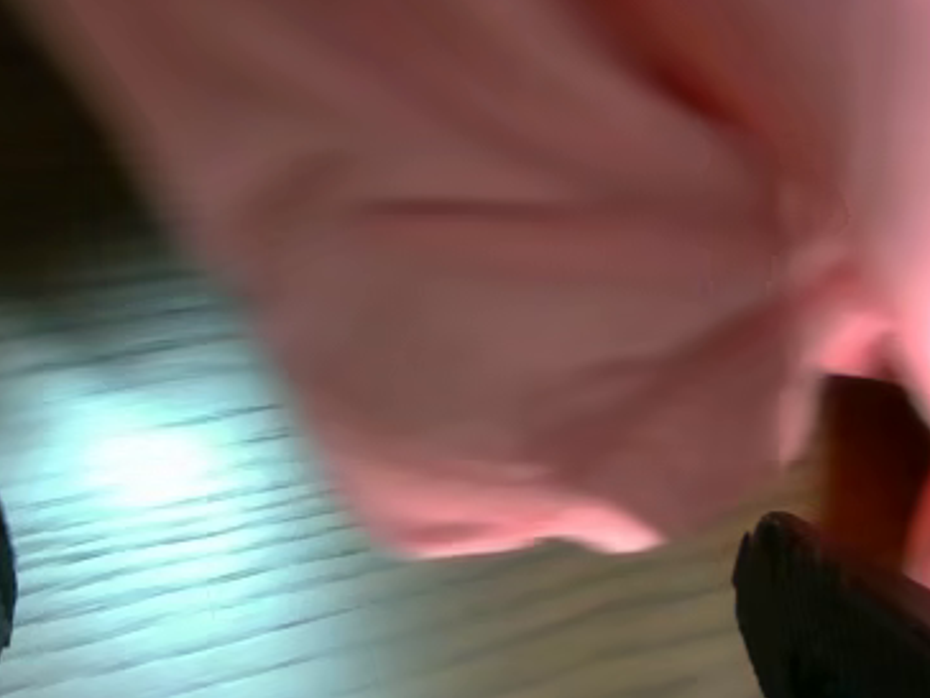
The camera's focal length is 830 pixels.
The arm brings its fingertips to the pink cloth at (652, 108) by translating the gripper 3.4 centimetres to the right, 4.6 centimetres up and 2.7 centimetres forward.
